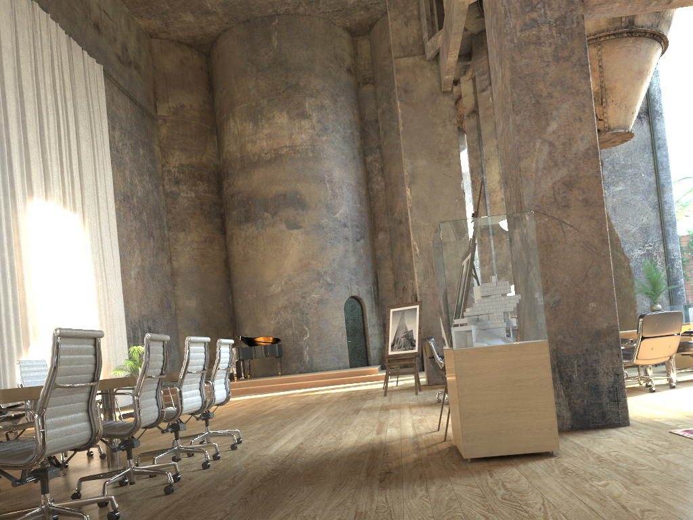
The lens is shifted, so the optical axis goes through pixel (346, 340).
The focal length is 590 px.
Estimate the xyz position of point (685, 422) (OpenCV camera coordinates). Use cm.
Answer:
(253, 61, 444)

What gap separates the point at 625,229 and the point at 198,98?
48.9 ft

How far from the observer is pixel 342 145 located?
1911cm

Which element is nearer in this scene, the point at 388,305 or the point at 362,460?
the point at 362,460

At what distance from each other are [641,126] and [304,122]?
10630 millimetres

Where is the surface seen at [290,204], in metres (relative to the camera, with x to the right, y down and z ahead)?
(-1.73, -4.23, 18.44)

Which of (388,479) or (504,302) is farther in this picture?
(504,302)

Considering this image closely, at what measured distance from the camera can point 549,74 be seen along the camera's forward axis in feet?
15.3

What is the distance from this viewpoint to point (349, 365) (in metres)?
18.8

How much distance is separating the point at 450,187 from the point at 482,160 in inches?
58.9

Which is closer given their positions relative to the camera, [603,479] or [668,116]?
[603,479]

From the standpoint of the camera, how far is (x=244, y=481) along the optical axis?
3.90 meters

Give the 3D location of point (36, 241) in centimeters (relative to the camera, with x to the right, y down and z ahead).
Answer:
(-598, -191, 1146)

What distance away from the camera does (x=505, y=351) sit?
12.3 ft

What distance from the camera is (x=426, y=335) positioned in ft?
38.1

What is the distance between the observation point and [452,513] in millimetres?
2678

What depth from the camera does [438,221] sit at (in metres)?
11.6

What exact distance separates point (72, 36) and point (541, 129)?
1358 cm

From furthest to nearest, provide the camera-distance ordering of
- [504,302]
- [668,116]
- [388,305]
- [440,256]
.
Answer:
[504,302], [440,256], [388,305], [668,116]

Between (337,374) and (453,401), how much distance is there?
11958 mm

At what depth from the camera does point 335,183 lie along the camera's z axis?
18834 millimetres

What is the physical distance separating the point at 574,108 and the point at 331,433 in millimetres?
3572

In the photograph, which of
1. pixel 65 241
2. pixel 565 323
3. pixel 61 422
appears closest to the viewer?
pixel 61 422
